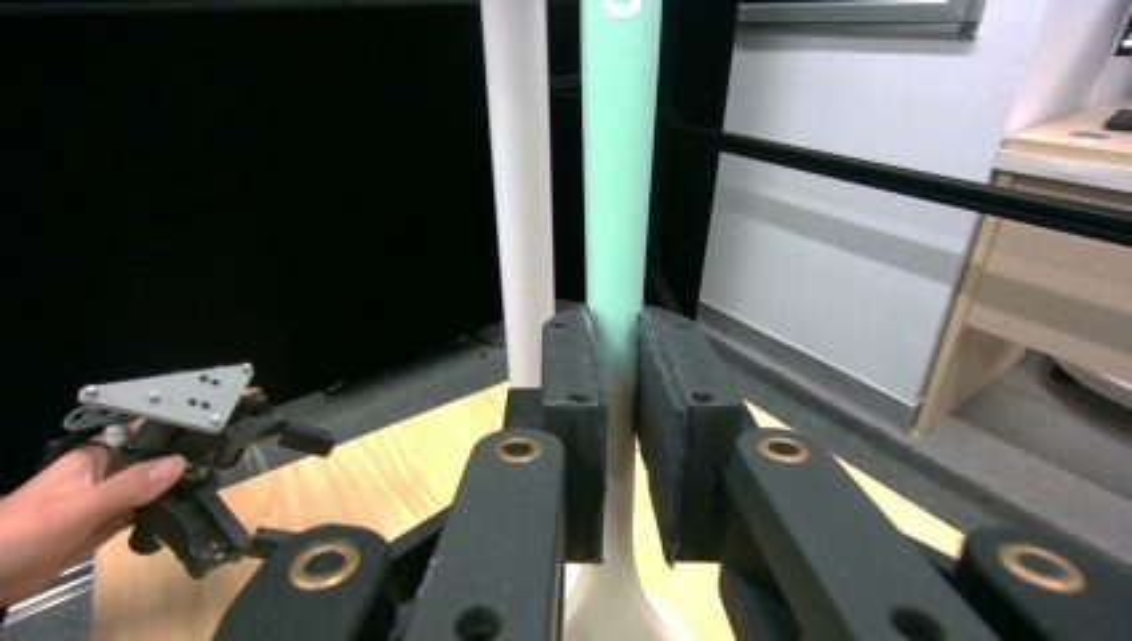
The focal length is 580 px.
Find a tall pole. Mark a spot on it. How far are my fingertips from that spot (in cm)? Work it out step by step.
Where the fingertips would meet: at (610, 353), depth ≈ 11.2 cm
Tall pole: at (516, 188), depth ≈ 18.5 cm
Ahead = object depth - fingertip depth = 18.5 - 11.2 = 7.3 cm
Right of the fingertips ≈ -2.4 cm
Down from the fingertips ≈ -4.8 cm
Straight-line distance = √(ahead² + right² + down²) = √(7.3² + (-2.4)² + (-4.8)²) = 9.1 cm
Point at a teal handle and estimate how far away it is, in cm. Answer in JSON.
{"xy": [620, 161], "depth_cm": 8.4}
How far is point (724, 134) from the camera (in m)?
1.258
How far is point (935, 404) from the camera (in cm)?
149.1
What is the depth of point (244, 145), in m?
1.242
